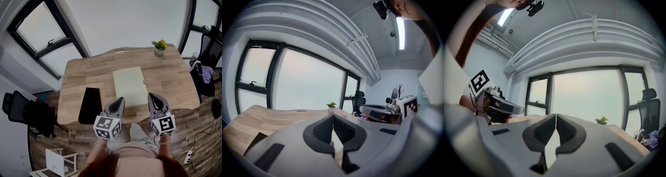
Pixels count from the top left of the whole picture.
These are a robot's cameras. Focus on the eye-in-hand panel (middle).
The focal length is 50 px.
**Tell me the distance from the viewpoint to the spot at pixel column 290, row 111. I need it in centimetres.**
51.5 centimetres

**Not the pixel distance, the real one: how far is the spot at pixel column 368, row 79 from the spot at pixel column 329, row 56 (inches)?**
85.5 inches

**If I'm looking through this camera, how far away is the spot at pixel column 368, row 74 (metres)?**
1.968 metres

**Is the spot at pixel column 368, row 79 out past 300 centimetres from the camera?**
Nope

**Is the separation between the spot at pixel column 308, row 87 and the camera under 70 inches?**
Yep

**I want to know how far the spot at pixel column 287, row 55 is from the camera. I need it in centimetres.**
71.2 centimetres

